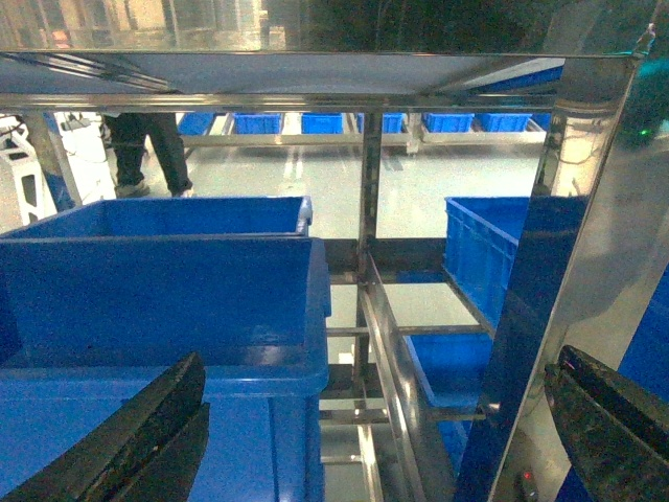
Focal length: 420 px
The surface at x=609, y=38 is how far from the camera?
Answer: The distance from the camera to the surface at x=609, y=38 is 0.115 meters.
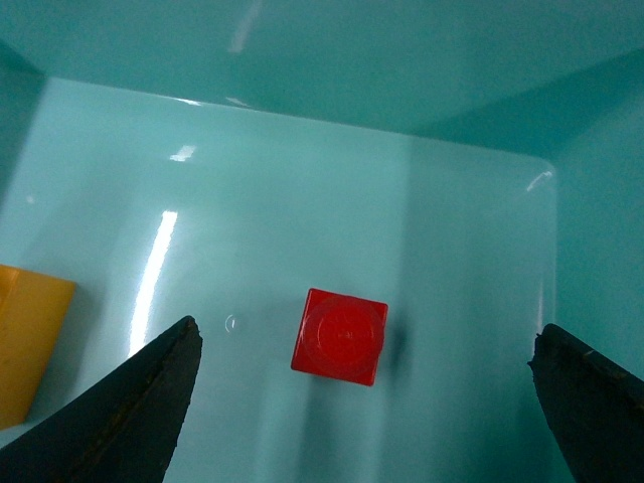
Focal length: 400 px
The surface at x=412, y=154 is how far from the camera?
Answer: The distance from the camera to the surface at x=412, y=154 is 0.195 meters.
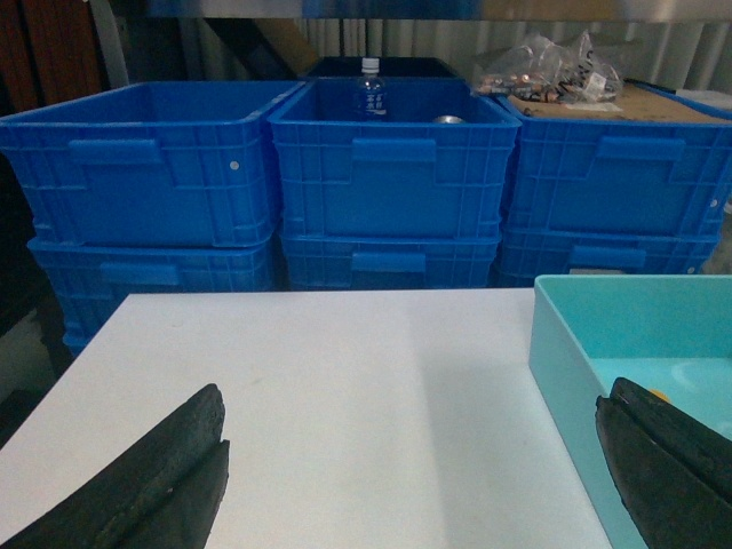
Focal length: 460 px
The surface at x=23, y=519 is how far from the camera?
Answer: The distance from the camera to the surface at x=23, y=519 is 0.339 meters.
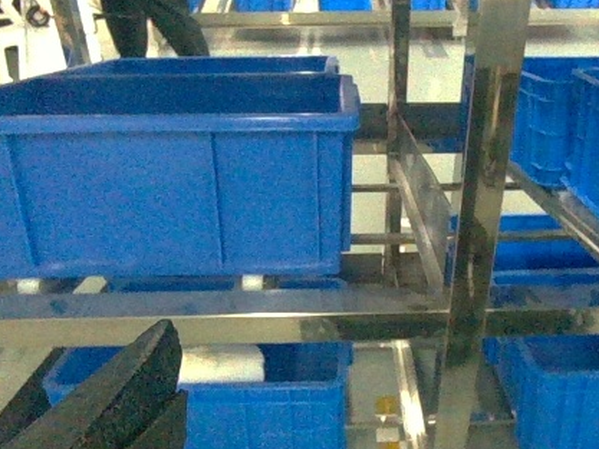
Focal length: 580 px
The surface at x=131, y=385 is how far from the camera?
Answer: The distance from the camera to the surface at x=131, y=385 is 0.085 meters.
